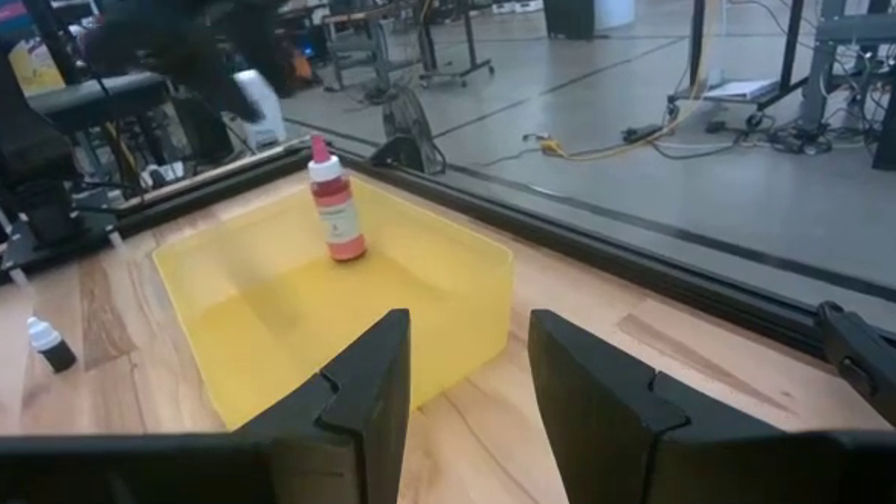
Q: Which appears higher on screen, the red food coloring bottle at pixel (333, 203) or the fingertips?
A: the red food coloring bottle at pixel (333, 203)
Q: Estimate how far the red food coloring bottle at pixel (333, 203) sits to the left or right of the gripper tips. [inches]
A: left: 3.6
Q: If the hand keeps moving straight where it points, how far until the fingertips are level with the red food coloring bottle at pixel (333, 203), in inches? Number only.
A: 12.8
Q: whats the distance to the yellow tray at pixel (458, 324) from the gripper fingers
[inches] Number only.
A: 6.9
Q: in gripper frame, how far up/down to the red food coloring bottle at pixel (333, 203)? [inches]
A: down: 2.6
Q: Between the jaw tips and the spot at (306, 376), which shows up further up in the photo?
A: the jaw tips
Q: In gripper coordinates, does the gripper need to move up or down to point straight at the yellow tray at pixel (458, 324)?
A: down
